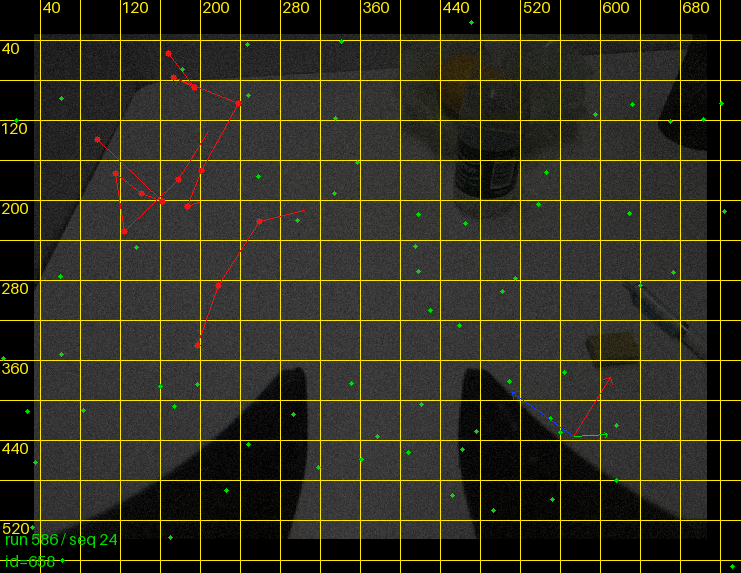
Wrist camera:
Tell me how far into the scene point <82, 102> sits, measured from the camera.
55.5 cm
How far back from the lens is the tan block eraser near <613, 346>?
38.2 cm
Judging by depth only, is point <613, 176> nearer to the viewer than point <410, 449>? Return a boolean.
False
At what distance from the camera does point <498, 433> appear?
8.9 cm
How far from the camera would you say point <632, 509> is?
6.7 cm
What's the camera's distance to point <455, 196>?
49.9 cm
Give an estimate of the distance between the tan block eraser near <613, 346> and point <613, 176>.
21.4 cm
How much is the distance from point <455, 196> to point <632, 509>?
44.6 cm
